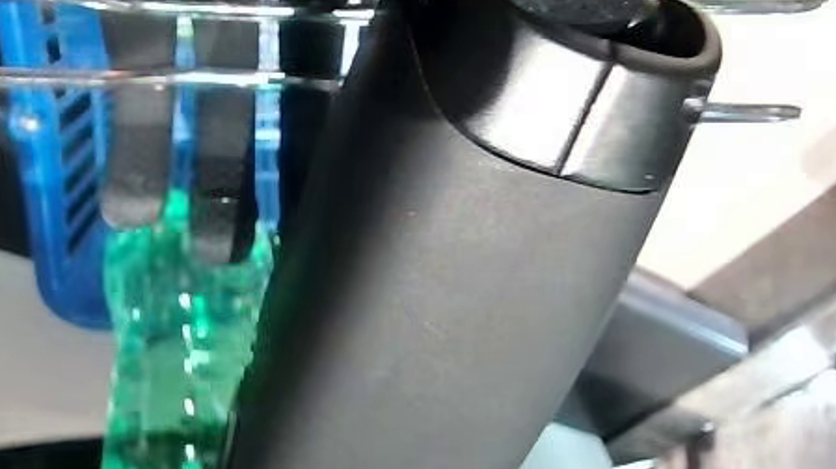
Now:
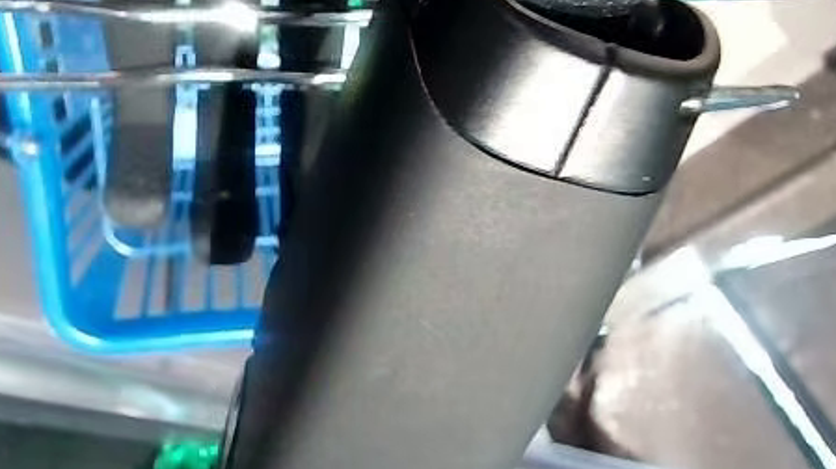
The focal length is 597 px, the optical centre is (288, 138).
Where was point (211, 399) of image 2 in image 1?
out of view
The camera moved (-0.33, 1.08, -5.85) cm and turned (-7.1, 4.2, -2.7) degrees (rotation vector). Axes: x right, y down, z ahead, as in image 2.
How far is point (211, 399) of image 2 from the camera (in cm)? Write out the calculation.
Same point in image 1: out of view, so can't triangulate
Depth by eye ≈ 41.4 cm
